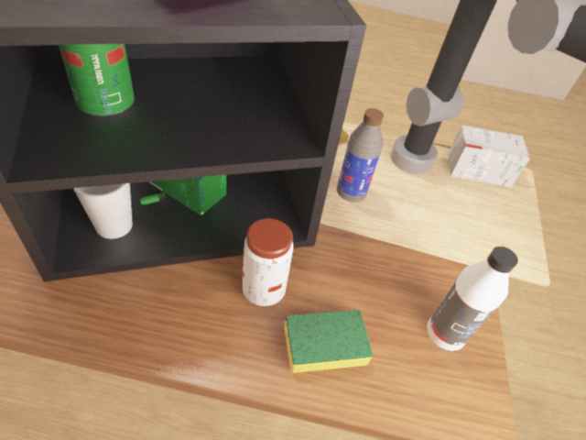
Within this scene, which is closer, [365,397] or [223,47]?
[365,397]

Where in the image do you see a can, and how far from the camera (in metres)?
(99, 77), 0.532 metres

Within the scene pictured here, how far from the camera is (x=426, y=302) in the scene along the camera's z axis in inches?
26.20

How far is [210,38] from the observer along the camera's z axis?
0.418m

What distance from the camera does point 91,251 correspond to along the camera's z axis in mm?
639

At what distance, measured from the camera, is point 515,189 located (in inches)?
34.11

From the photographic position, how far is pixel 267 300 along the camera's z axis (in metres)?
0.613

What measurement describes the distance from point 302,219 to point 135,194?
0.277 metres

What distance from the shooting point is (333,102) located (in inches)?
20.33

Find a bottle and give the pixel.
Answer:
[361,158]

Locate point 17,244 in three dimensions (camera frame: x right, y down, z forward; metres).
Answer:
(-0.409, 0.036, 0.653)

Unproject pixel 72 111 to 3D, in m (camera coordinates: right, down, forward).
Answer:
(-0.289, -0.142, 0.576)

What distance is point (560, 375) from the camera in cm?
149.1

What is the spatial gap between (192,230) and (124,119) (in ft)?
0.641

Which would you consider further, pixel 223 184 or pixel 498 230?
pixel 498 230

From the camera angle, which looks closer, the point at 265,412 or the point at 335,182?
the point at 335,182

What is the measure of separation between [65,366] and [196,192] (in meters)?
0.975

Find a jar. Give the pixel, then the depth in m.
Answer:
(266, 261), 0.549 m

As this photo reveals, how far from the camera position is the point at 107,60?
1.717ft

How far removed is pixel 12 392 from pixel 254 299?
3.489 feet
